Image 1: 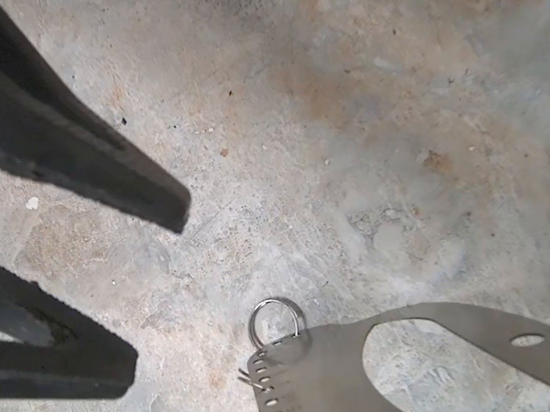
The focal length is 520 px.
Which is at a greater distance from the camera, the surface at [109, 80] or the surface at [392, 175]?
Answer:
surface at [109, 80]
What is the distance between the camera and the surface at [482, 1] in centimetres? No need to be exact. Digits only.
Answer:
21
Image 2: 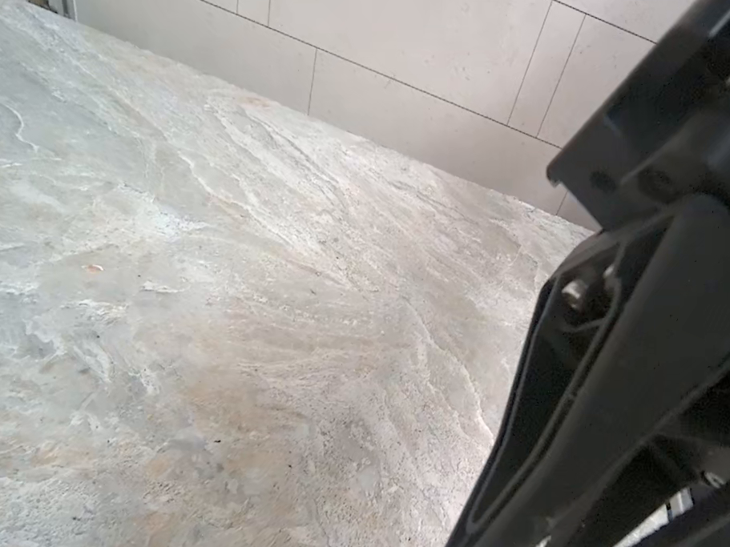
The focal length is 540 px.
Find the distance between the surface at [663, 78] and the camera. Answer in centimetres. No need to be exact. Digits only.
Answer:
9
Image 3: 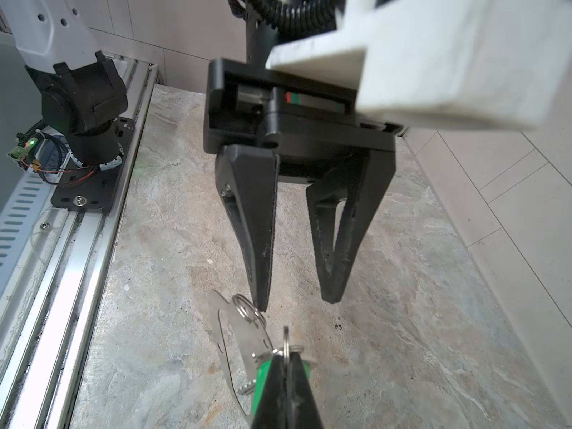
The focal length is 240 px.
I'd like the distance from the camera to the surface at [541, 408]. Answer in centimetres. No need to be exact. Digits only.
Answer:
40
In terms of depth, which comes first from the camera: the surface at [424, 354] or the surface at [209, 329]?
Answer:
surface at [209, 329]
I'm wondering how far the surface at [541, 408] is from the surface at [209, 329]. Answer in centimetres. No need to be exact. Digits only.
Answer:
57
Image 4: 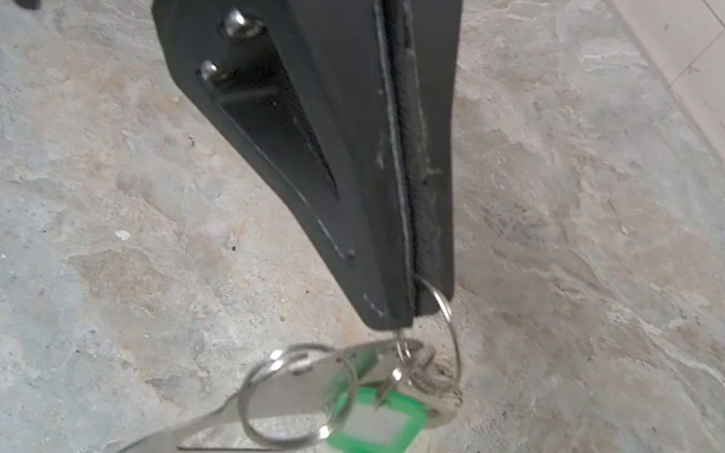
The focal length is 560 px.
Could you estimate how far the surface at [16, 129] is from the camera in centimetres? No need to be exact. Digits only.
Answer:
40
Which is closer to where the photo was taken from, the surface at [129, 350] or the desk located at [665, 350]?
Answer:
surface at [129, 350]
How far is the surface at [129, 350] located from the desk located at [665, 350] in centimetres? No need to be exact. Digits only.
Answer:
40
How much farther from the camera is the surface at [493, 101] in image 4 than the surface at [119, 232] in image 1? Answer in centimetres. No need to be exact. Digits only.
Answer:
28
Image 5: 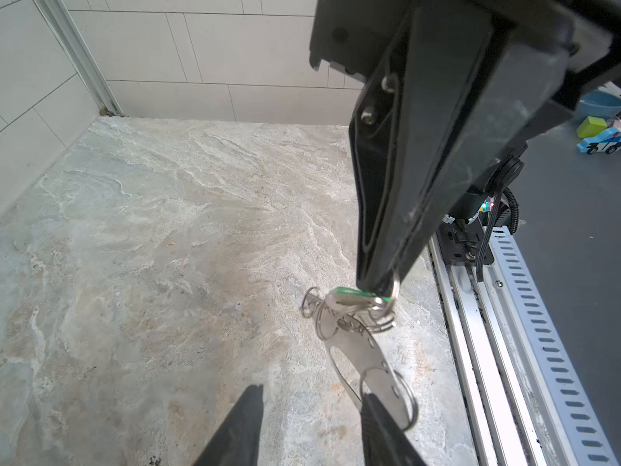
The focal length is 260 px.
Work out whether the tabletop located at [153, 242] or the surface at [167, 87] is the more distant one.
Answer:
surface at [167, 87]
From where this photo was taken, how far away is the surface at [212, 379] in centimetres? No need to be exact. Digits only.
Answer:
30
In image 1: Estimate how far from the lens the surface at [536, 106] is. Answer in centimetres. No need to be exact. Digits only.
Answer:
20
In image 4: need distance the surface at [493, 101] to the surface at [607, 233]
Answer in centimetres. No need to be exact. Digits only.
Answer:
16
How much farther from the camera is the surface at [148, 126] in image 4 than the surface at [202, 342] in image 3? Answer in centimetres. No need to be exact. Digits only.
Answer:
13
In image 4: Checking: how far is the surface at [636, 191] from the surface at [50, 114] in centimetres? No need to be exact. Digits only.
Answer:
50
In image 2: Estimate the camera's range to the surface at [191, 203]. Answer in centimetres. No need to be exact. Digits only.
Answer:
46
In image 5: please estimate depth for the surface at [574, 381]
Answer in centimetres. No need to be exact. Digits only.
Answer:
29
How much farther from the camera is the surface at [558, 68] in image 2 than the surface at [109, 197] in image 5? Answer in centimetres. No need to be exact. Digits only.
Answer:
15
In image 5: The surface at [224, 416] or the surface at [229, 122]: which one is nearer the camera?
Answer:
surface at [224, 416]
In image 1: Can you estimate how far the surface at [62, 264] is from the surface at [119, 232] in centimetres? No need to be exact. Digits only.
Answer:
4
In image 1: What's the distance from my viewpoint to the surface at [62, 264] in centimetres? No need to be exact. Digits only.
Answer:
26
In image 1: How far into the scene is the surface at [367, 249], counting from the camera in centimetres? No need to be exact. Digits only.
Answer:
21
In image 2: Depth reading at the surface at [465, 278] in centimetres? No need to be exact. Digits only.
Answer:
48
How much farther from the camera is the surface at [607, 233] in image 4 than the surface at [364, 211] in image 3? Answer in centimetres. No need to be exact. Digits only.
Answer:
37
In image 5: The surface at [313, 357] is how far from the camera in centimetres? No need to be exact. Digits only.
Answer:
31
